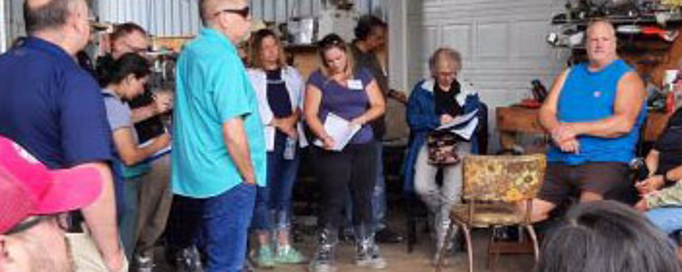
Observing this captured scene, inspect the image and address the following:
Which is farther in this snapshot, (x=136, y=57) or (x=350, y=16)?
(x=350, y=16)

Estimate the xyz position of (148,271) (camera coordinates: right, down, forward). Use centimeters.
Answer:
(-107, 76, 700)

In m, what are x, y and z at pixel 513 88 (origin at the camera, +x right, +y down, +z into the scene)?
(1.42, -0.39, 10.14)

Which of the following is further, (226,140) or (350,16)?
(350,16)

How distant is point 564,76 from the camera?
6.77 m

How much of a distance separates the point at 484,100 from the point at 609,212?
844cm

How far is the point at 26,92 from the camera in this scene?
4.05 m

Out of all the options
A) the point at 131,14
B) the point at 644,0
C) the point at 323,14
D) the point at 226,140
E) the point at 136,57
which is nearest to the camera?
the point at 226,140

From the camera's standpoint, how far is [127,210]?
6.31m

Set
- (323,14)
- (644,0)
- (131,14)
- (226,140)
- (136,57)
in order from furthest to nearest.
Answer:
(131,14), (323,14), (644,0), (136,57), (226,140)

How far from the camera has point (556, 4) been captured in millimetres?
9644

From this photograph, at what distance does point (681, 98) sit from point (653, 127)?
4.37 feet

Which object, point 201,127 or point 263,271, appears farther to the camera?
point 263,271

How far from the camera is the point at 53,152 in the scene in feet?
13.4

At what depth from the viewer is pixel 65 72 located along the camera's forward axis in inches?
160

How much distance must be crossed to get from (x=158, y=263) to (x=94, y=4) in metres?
8.99

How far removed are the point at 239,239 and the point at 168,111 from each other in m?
1.96

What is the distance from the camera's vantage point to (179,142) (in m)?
5.36

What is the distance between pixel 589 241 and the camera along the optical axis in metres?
2.05

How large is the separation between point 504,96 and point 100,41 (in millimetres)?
3314

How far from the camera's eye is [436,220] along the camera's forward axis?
8351 millimetres

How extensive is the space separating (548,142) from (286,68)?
6.16 ft

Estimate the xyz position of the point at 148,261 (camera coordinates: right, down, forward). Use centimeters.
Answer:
(-108, 71, 703)
